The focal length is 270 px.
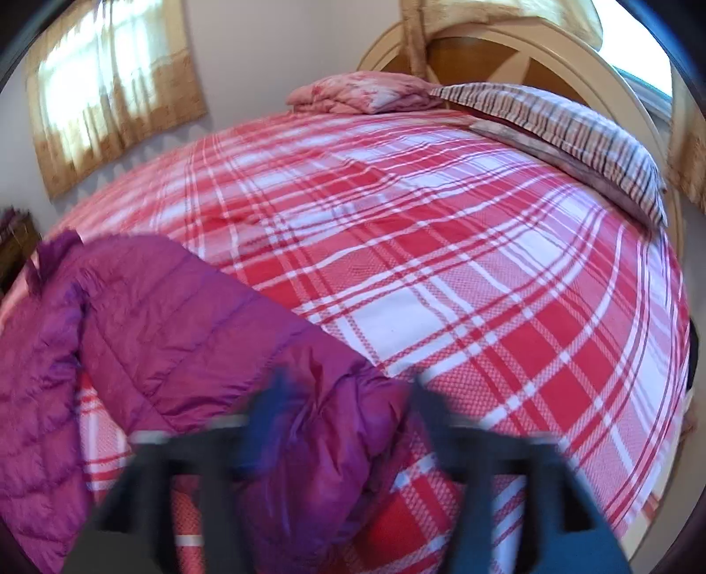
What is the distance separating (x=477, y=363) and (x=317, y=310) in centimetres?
11.2

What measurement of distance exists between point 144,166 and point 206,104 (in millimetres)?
1032

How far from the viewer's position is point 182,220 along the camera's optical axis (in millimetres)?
324

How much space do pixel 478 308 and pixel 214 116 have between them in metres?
2.21

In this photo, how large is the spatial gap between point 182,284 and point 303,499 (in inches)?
7.39

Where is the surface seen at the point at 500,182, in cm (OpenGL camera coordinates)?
(21.9, 16.8, -30.9)

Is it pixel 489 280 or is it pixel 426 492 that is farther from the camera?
pixel 489 280

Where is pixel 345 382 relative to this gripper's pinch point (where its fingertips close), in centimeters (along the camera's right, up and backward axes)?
(0.0, -0.4, 0.0)

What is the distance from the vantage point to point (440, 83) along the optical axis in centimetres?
78.4

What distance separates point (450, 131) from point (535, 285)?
53.2 centimetres

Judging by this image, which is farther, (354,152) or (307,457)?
(354,152)

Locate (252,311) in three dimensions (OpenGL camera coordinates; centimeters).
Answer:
(-6.2, -0.7, -17.6)

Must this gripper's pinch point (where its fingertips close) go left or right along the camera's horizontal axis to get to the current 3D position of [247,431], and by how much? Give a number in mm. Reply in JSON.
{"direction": "left", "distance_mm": 32}

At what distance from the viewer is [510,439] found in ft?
0.21

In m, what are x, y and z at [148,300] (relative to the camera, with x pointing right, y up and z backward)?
(-0.165, 0.001, -0.185)

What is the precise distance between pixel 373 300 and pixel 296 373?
0.256ft

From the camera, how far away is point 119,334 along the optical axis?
0.527 ft

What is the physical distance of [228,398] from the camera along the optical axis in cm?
13.6

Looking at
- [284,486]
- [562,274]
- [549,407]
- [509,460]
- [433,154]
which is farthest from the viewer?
[433,154]

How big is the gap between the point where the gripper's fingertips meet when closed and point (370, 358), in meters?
0.03

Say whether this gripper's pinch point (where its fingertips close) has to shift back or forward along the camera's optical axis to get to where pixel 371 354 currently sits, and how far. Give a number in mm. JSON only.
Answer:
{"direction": "forward", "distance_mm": 29}

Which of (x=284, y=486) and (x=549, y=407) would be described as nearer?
(x=284, y=486)

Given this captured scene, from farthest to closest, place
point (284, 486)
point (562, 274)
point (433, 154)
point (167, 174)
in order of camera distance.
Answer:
point (167, 174)
point (433, 154)
point (562, 274)
point (284, 486)

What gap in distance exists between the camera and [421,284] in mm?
192

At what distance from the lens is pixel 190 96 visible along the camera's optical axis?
4.192 feet

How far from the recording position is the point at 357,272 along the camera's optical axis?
21.1 centimetres

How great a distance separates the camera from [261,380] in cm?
14.2
